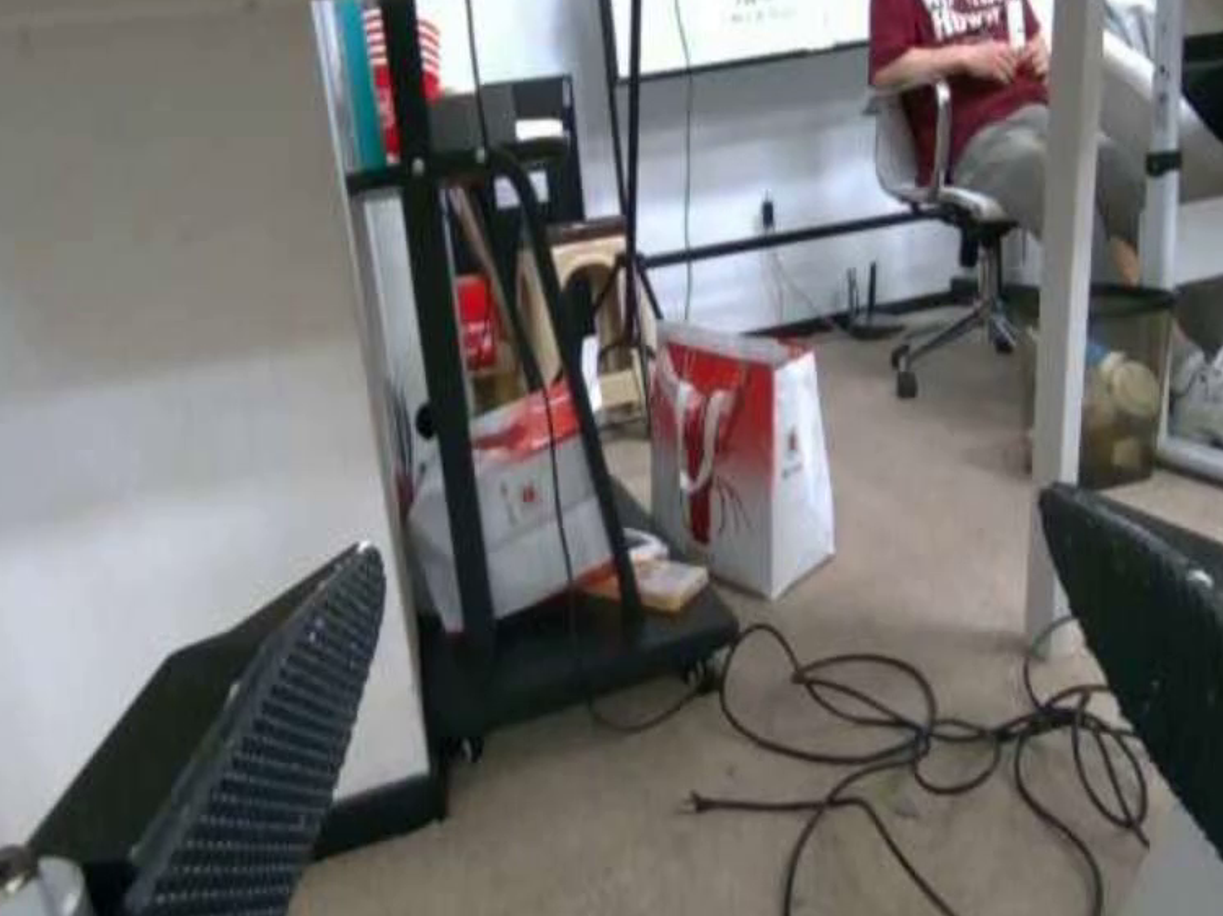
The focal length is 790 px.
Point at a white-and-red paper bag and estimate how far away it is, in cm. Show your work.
Pixel: (739, 453)
Endpoints: (650, 463), (829, 457)
Apparent size = sqrt((829 - 650)^2 + (463 - 457)^2) = 179 px
Real size: about 31.3 cm
Distance = focal length * real size / apparent size = 790 * 31.3 / 179 = 138.1 cm
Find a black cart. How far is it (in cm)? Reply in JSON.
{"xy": [465, 528], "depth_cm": 99.1}
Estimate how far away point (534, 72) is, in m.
2.683
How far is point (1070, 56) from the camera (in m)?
0.877
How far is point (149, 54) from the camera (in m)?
0.701
